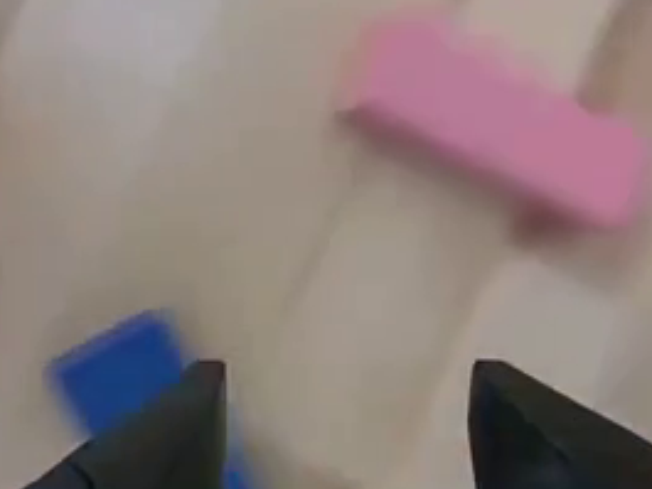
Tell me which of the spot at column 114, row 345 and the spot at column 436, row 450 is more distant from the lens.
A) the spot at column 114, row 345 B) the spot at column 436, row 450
B)
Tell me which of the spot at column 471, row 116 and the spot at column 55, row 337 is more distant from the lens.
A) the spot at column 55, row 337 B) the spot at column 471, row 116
B)
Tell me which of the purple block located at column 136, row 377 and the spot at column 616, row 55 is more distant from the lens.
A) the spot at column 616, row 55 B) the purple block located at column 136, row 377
A)
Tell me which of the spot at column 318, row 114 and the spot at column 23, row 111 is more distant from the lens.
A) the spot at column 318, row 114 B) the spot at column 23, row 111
A)
